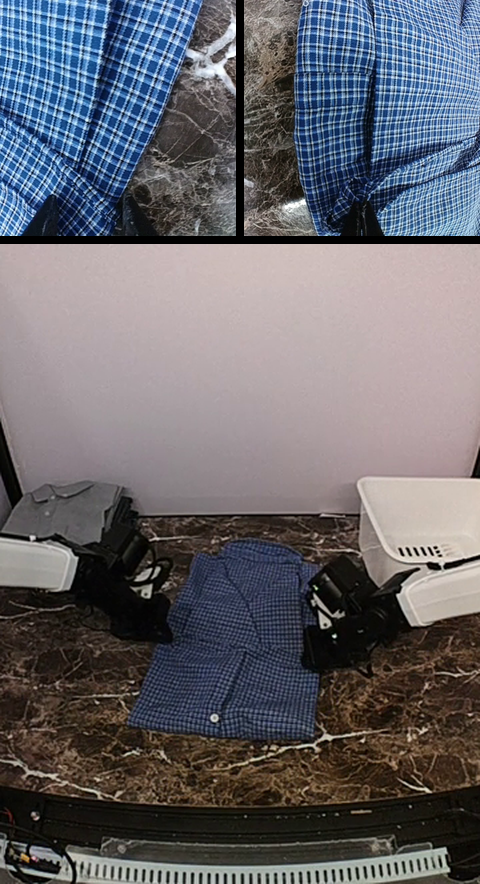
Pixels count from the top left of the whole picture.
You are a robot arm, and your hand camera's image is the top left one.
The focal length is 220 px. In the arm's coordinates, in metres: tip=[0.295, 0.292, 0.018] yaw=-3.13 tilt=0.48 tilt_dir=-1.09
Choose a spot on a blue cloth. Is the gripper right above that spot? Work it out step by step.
Blue cloth: pixel (36, 51)
Going straight down, the gripper lands at: (89, 204)
Offset right in the picture ≈ -0.020 m
Offset up in the picture ≈ 0.068 m
Picture right, in the arm's axes = (cos(yaw), sin(yaw)) = (cos(-3.13), sin(-3.13)) = (-1.000, -0.012)
Picture up, in the arm's axes = (-sin(yaw), cos(yaw)) = (0.012, -1.000)
Move = offset right × picture right + offset up × picture up = -0.020 × (-1.000, -0.012) + 0.068 × (0.012, -1.000) = (0.021, -0.068) m
New position = tip + move = (0.295, 0.292) + (0.021, -0.068) = (0.316, 0.224) m
Length of the move = √(0.021² + (-0.068)²) = 0.071 m
Lined up (within 0.02 m)? 0.071 ≥ 0.02, so no
